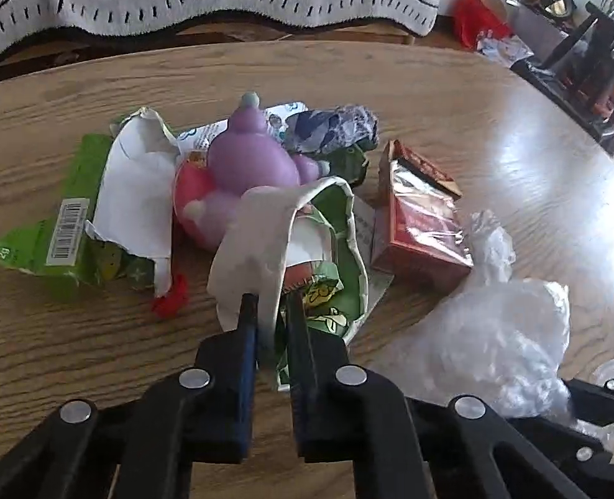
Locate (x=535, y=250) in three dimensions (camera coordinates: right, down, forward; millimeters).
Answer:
(185, 5, 270)

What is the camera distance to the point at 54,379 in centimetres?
14.7

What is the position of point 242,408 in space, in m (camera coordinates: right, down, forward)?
(-0.013, 0.034, 0.075)

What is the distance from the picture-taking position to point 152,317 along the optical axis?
0.180m

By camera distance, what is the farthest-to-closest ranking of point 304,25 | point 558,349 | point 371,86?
point 304,25, point 371,86, point 558,349

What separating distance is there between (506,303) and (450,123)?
260mm

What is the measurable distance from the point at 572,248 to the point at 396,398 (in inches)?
11.92

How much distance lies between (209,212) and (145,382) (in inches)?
3.44

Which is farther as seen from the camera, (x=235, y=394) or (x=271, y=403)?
(x=271, y=403)

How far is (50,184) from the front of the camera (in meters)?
0.212

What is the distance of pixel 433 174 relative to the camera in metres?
0.242

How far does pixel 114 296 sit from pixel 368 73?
0.340 m

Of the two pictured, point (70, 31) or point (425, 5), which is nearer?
point (70, 31)

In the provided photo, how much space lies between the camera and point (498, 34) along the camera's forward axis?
1799 mm

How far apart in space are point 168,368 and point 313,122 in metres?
0.151

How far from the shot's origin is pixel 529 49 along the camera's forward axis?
6.505 feet

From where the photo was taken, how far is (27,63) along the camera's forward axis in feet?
1.900

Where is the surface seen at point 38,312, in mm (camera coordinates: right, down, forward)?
(-139, 37, 163)

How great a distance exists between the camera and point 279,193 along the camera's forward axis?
0.131 metres

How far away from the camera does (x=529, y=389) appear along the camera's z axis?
0.417ft

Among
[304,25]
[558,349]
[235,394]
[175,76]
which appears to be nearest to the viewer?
[235,394]

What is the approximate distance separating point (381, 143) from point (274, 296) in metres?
0.229

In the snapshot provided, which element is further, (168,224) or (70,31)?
(70,31)
